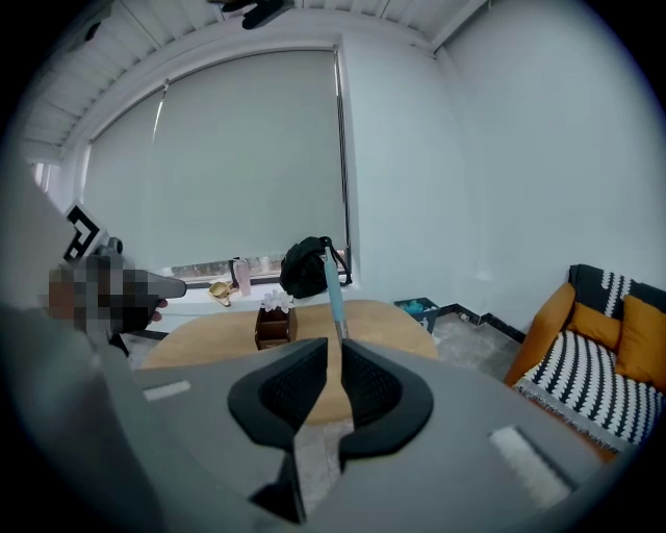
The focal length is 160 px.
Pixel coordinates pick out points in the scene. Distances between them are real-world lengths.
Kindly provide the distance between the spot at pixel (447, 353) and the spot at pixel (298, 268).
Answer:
111.3 cm
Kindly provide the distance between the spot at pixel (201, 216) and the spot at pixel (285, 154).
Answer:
77.2 cm
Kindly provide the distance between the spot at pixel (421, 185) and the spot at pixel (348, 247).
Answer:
68.6 cm
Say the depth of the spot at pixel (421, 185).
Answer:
92.1 cm
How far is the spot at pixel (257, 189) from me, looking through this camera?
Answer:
97.8 cm
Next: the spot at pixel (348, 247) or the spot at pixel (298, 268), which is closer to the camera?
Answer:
the spot at pixel (298, 268)
